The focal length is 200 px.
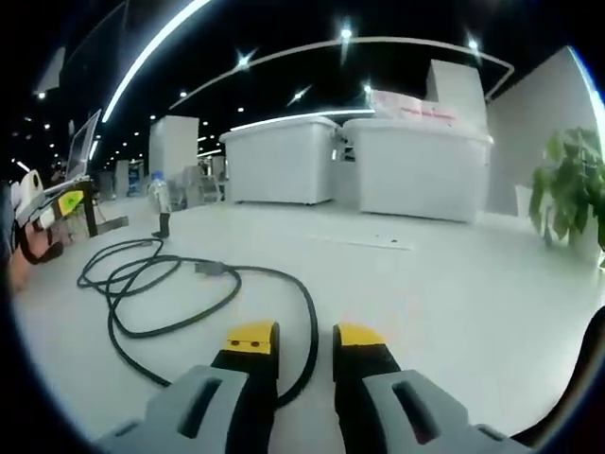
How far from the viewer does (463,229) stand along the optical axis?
0.372 metres

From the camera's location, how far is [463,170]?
376 mm

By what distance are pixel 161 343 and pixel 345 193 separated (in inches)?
30.96

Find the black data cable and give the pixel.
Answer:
[180, 284]

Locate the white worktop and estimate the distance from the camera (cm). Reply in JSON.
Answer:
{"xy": [444, 303], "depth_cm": 14.1}

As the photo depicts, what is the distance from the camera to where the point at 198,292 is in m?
0.162

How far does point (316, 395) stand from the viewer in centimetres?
7.5

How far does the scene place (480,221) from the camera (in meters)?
0.452

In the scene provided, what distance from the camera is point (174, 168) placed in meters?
3.754

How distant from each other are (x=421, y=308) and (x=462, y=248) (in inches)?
7.99

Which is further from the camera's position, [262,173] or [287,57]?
[287,57]

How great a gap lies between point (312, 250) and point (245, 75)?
4142 mm

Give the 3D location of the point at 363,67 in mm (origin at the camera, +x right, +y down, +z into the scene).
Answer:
(873, -2719, 2512)

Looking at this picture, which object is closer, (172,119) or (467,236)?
(467,236)

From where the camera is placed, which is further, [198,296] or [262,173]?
[262,173]

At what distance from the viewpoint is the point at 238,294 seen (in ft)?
0.544

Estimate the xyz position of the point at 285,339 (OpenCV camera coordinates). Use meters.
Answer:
(-0.018, 0.073, 0.117)

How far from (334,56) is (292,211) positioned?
3.228 meters

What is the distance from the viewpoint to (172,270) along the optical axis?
0.193m
